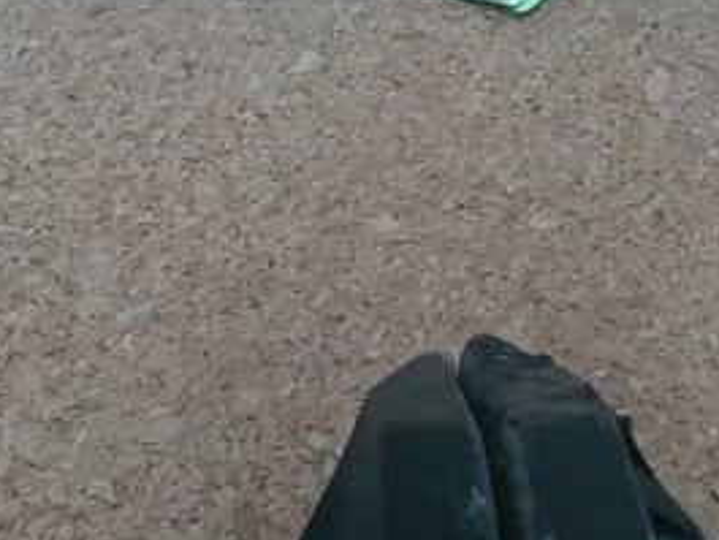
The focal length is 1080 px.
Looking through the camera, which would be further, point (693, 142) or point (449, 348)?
point (693, 142)

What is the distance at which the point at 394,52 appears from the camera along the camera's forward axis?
15.4cm

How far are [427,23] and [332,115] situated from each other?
26mm

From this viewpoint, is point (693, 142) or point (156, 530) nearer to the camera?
point (156, 530)

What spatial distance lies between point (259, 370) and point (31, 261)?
33 mm

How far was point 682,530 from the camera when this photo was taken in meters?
0.078

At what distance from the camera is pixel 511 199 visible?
130mm

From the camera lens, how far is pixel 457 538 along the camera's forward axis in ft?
0.226

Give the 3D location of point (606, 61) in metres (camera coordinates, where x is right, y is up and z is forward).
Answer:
(0.035, 0.029, 0.150)

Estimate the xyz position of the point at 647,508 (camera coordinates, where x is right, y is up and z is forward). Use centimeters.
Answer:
(2.1, -1.7, 7.7)

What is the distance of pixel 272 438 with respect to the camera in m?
0.106

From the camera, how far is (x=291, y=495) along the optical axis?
10.1 centimetres

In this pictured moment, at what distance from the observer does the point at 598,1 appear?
16.2 centimetres

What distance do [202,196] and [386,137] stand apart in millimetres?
25

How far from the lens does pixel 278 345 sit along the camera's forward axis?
115mm

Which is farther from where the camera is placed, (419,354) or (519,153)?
(519,153)

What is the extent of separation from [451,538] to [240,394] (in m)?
0.045

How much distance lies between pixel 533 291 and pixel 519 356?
0.067 ft

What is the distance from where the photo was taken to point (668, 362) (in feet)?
0.365

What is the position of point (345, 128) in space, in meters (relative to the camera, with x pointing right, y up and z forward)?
(-0.002, 0.018, 0.142)
